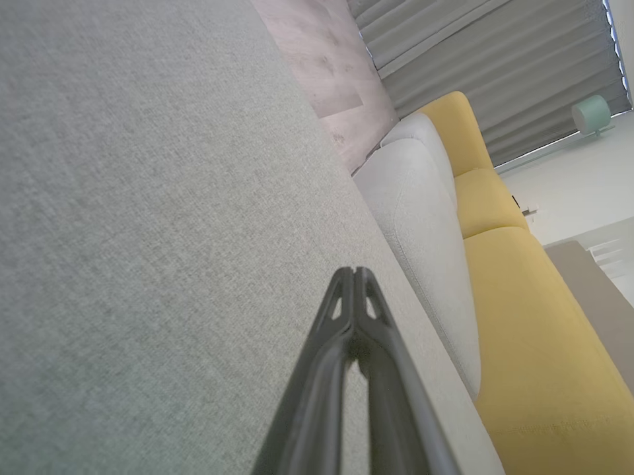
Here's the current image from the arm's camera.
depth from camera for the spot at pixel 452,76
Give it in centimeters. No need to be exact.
313 centimeters
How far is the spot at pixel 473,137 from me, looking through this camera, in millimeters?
2531 millimeters
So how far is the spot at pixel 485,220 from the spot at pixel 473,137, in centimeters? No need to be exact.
119 centimeters
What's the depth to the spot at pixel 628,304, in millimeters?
1113 millimeters
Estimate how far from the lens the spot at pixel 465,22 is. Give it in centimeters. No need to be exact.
290 centimeters
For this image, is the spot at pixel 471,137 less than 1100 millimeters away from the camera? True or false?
false
